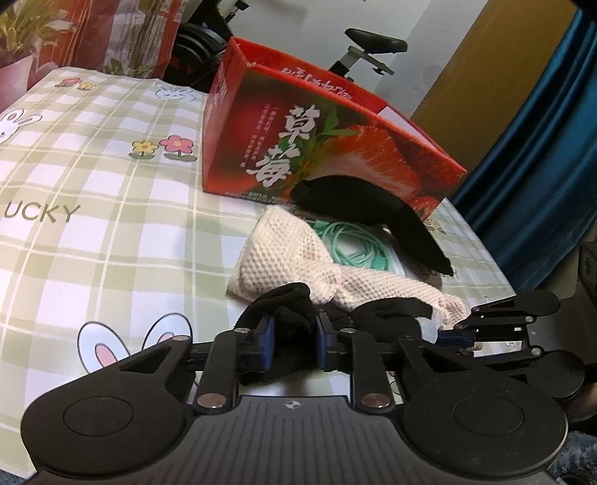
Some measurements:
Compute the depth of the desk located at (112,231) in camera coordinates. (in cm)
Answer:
I'd estimate 17.6 centimetres.
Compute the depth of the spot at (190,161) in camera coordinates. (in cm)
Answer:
I'd estimate 27.3 centimetres.
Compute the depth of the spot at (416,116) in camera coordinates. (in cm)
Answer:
I'd estimate 77.1 centimetres.
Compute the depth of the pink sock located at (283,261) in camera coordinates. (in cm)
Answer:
I'd estimate 17.1 centimetres.
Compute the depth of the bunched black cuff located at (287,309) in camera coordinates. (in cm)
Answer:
I'd estimate 13.7 centimetres.
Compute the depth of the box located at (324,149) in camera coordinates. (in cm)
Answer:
I'd estimate 24.2 centimetres.
